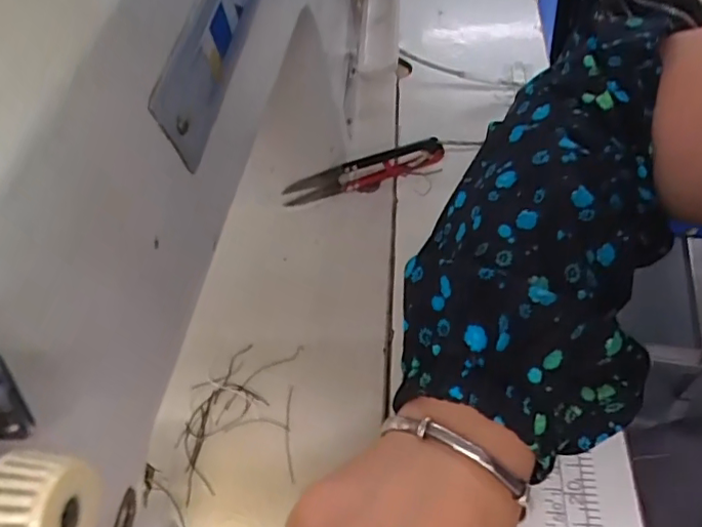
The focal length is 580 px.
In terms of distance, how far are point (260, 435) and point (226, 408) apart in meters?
0.024

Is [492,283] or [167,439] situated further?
[167,439]

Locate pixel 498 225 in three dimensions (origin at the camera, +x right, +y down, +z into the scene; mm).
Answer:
(67, -18, 264)

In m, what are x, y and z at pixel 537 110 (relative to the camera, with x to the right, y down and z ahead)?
(0.095, -0.078, 0.296)

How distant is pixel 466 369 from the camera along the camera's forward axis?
8.97 inches

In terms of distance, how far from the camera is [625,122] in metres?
0.280

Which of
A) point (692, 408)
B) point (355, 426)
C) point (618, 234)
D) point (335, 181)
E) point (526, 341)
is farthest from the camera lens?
point (692, 408)

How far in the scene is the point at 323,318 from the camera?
33.0 cm

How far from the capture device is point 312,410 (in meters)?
0.296

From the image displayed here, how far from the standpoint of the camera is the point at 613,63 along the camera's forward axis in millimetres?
288

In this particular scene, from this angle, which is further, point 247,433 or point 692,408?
point 692,408

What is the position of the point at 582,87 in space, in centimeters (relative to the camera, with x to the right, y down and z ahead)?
(11.6, -8.8, 29.0)

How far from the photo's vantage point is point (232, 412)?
298 millimetres

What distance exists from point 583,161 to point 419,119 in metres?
0.175

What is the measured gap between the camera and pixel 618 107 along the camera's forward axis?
284mm

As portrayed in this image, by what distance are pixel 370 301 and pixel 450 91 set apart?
0.625ft

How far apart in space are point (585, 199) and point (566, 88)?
0.230ft

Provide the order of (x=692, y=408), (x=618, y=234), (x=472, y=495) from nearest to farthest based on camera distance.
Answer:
(x=472, y=495) < (x=618, y=234) < (x=692, y=408)

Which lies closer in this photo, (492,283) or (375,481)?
(375,481)

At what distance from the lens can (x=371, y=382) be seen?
30.3cm

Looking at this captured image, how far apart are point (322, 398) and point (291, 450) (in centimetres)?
3.1

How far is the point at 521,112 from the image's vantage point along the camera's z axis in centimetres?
31.0

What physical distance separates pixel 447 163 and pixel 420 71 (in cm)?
8.3
